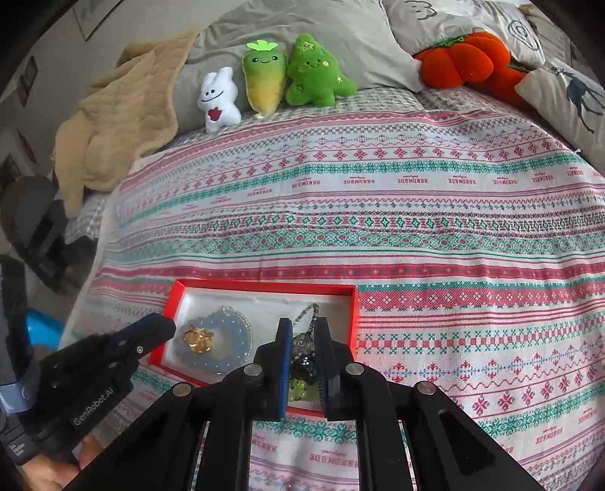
Could you estimate how far point x=119, y=303 is from the camera?
=> The depth is 11.1 inches.
Can you see whether point x=378, y=317 or point x=334, y=453 is farther from the camera?
=> Point x=378, y=317 is more distant.
Give me the depth of point x=195, y=257.
=> About 11.1 inches.
For this image, determine the depth of point x=381, y=277.
=> That's 8.3 inches.
Depth estimate for point x=342, y=172, please.
=> It's about 11.7 inches away.
Tell me how far into the scene point x=175, y=348 sits, measured from the camera.
=> Estimated at 7.6 inches.
Find the real distance, not the image one, between point x=342, y=172 and point x=378, y=317.
=> Around 7.9 inches, point to point.
